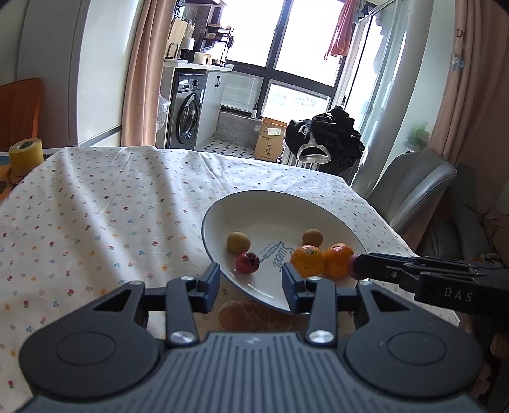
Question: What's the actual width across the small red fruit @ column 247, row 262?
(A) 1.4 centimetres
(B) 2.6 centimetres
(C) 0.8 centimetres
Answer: B

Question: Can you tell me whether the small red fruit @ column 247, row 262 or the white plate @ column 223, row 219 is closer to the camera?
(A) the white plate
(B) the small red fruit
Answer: B

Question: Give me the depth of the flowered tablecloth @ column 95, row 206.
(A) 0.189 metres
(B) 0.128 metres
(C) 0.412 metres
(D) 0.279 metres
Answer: D

